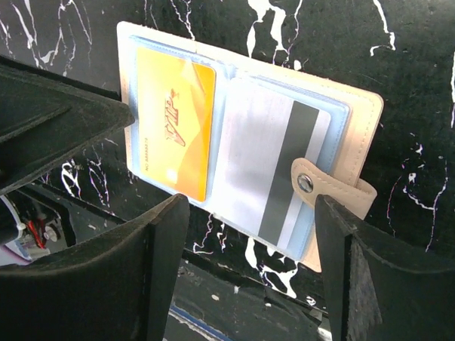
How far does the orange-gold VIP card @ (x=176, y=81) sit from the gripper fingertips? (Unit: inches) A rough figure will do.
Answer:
3
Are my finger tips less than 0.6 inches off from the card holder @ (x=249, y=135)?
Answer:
no
